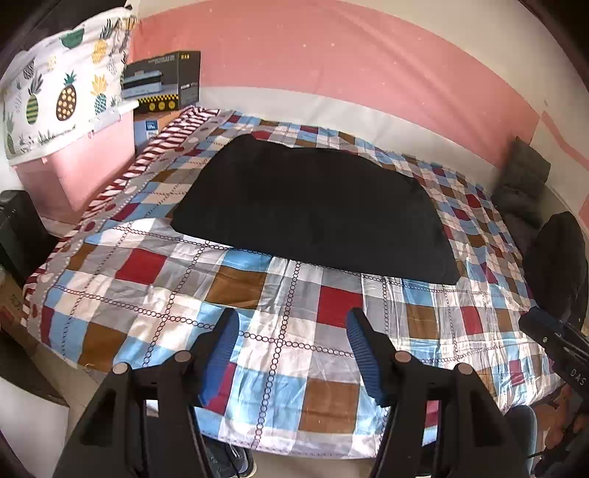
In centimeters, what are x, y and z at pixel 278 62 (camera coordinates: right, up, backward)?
(-5.1, 74.4, -64.8)

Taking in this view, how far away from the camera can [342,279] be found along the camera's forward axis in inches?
14.50

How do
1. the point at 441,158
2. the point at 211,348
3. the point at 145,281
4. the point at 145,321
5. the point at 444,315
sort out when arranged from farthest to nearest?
the point at 441,158, the point at 444,315, the point at 145,281, the point at 145,321, the point at 211,348

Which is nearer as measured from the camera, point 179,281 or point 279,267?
point 179,281

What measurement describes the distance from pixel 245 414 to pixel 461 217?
0.858 m

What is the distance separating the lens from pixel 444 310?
1.171ft

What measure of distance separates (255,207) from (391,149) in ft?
2.626

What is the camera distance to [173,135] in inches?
24.07

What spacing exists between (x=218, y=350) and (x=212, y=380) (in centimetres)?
1.3

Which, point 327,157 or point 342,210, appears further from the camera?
point 327,157

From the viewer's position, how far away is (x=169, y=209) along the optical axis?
1.318 feet

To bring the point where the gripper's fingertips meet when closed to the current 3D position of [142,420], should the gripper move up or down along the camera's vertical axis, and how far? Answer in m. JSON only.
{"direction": "down", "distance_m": 0.024}

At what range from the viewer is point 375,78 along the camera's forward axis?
25.29 inches

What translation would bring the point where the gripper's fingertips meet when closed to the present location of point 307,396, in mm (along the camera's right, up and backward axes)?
(19, -133, -97)

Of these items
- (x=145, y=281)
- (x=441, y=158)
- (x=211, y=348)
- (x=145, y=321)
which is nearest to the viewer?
(x=211, y=348)

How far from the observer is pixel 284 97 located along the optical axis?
0.759 meters

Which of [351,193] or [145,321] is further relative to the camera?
[351,193]

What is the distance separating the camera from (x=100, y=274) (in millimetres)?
264

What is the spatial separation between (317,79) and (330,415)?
98.9 centimetres

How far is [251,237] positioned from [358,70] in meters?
0.800

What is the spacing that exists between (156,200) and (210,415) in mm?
416

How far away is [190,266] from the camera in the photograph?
0.319 metres

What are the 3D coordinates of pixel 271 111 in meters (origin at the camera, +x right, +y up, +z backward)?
(-0.086, 0.587, -0.807)

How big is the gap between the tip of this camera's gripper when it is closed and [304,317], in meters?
0.183

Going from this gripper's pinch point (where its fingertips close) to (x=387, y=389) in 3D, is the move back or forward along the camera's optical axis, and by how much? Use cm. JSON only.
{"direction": "back", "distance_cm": 6.8}

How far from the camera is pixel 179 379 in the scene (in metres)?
0.060

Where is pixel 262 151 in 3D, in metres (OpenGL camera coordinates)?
(-0.066, 0.230, -0.473)
